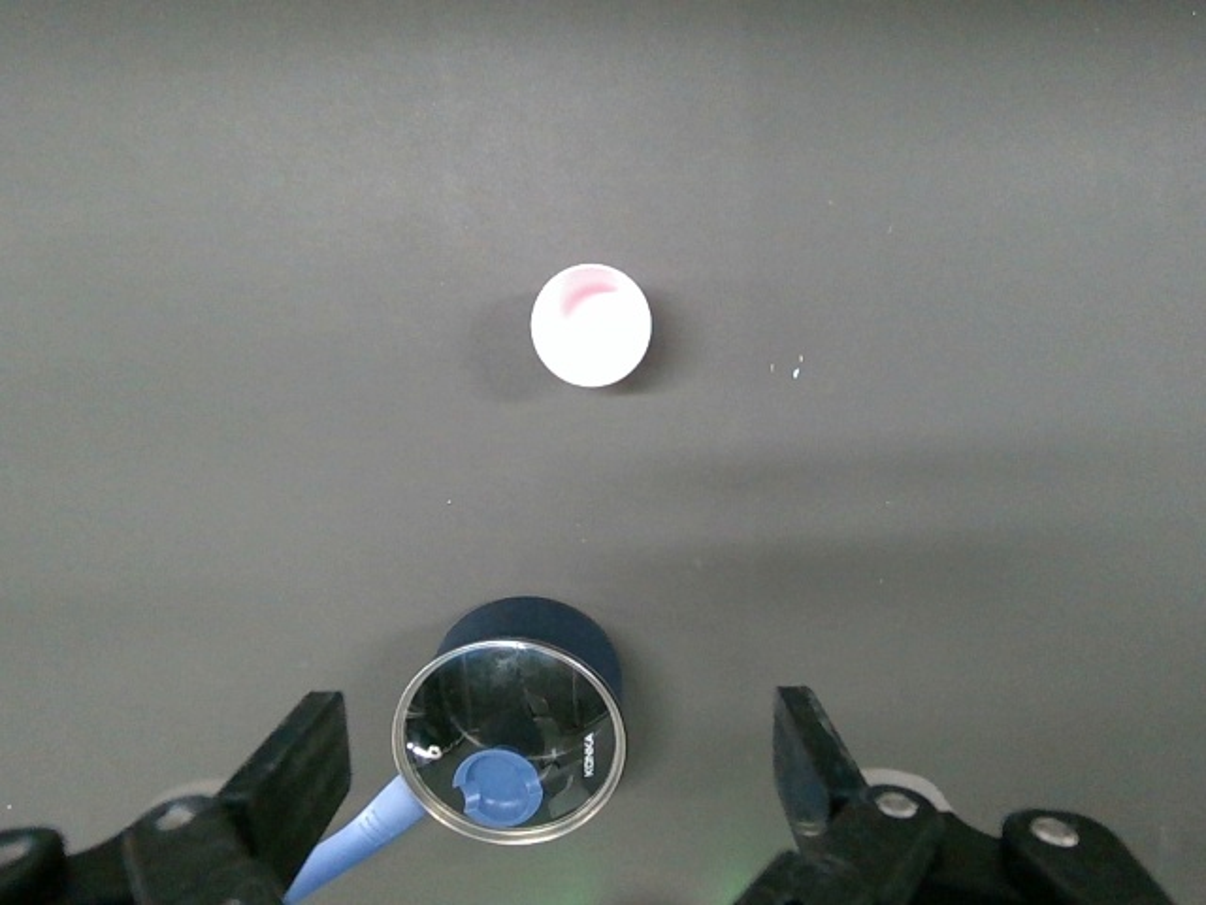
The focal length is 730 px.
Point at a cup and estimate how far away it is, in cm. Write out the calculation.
Pixel: (588, 327)
Edge pixels: (590, 264), (590, 387)
Span in pixels = 387 − 264 = 123 px
Physical span ≈ 7.9 cm
Depth = focal length × physical span / span in pixels = 730 × 7.9 / 123 = 46.9 cm
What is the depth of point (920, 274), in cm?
52.7
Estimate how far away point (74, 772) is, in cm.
64.8
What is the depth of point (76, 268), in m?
0.55
